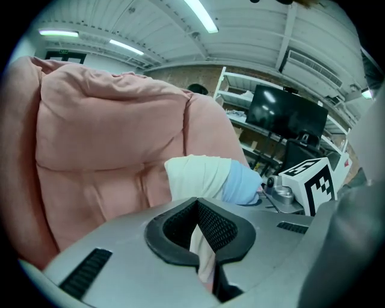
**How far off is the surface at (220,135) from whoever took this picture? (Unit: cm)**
That's 24.5cm.

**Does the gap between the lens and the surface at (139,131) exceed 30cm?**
no

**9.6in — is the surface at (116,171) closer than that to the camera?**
yes

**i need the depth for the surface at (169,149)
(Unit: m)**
Roughly 0.217m from the viewpoint.

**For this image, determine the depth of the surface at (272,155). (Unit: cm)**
About 129.4cm from the camera.

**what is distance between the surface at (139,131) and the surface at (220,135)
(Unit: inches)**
Straight line: 7.8in.

